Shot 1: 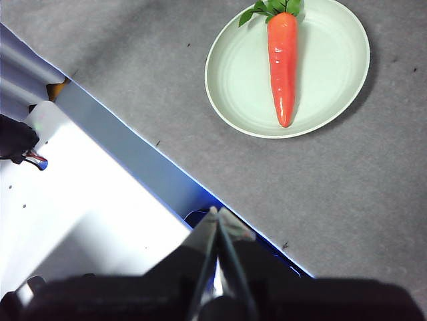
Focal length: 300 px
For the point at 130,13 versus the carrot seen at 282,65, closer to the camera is the carrot seen at 282,65.
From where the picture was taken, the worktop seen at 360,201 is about 32.3 centimetres away.
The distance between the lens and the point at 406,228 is 30.3 centimetres.
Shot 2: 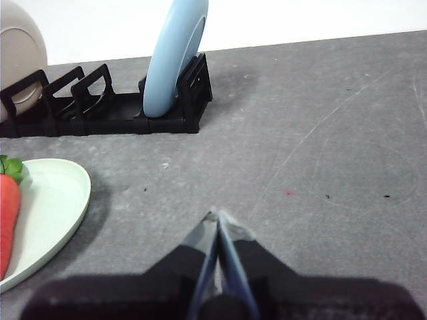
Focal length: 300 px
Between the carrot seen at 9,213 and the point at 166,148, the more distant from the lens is the point at 166,148.
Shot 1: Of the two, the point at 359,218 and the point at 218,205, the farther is the point at 218,205.
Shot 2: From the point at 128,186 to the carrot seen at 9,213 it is 11.9 centimetres.
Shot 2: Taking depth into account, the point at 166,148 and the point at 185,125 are 4.6 centimetres apart.
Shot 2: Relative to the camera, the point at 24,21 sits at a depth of 46.2 centimetres.
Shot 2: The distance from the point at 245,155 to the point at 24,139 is 36.6 centimetres.
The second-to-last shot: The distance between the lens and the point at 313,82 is 37.4 centimetres.
